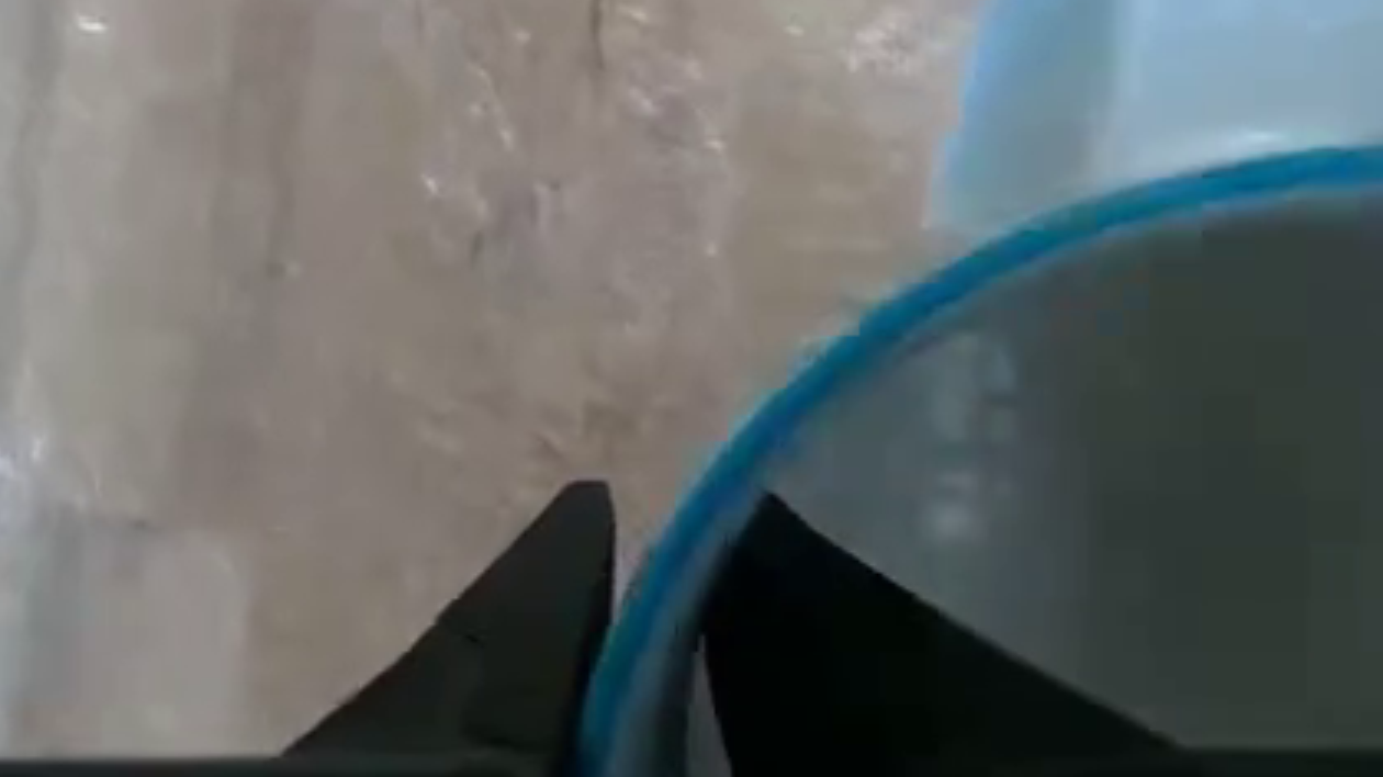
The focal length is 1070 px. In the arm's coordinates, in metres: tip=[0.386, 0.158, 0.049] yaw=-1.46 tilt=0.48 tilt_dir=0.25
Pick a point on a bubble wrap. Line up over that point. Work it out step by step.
Bubble wrap: at (222, 166)
Spot straight below the gripper: (666, 518)
Error right in the image ≈ -0.067 m
Error up in the image ≈ 0.053 m
Image right, in the arm's axes = (cos(yaw), sin(yaw)) = (cos(-1.46), sin(-1.46)) = (0.111, -0.994)
Image up, in the arm's axes = (-sin(yaw), cos(yaw)) = (0.994, 0.111)
Move = error right × image right + error up × image up = -0.067 × (0.111, -0.994) + 0.053 × (0.994, 0.111) = (0.045, 0.072) m
Target = tip + move = (0.386, 0.158) + (0.045, 0.072) = (0.431, 0.230) m
Length of the move = √(0.045² + 0.072²) = 0.085 m
Already lined up (within 0.02 m)? 0.085 ≥ 0.02, so no
